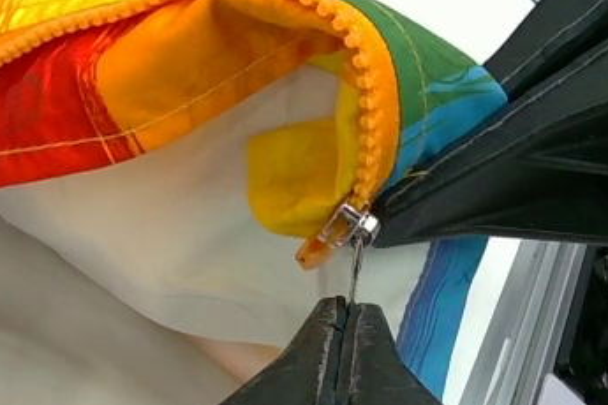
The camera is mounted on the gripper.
The Euclidean distance from the gripper fingertips to the silver slider at (339,229) is two centimetres.
